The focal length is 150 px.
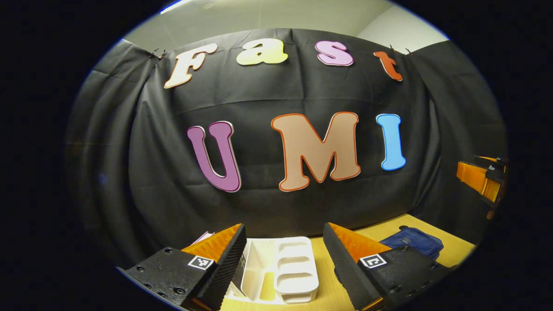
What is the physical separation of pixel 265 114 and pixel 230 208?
1.532 feet

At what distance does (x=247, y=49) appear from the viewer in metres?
0.581

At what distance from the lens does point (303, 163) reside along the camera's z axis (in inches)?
20.73

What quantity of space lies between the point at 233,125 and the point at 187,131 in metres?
0.240

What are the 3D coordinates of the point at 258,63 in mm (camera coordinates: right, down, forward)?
(-87, -480, 567)

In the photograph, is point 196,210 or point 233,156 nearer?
point 233,156

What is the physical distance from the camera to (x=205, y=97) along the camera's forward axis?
0.584m

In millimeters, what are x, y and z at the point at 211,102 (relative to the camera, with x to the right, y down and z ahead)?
(-287, -267, 578)

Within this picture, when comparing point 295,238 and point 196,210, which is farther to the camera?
point 196,210

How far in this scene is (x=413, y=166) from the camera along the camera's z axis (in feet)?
1.762

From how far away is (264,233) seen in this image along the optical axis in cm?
60.5

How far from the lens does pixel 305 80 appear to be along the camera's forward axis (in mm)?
544

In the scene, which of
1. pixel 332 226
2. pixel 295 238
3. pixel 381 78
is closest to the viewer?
pixel 332 226

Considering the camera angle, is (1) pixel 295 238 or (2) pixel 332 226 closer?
(2) pixel 332 226

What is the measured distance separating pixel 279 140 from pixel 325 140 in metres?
0.168

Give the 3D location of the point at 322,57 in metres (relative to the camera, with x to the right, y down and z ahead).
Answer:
(0.203, -0.521, 0.538)

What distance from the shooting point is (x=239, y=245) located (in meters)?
0.108

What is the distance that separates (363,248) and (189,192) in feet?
2.344

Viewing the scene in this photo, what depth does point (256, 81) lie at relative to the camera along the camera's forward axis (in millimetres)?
556

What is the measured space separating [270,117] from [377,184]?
0.562 meters

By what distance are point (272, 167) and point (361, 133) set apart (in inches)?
15.24

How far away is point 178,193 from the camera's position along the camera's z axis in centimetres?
59.0

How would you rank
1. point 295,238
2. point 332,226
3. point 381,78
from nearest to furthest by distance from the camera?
1. point 332,226
2. point 295,238
3. point 381,78
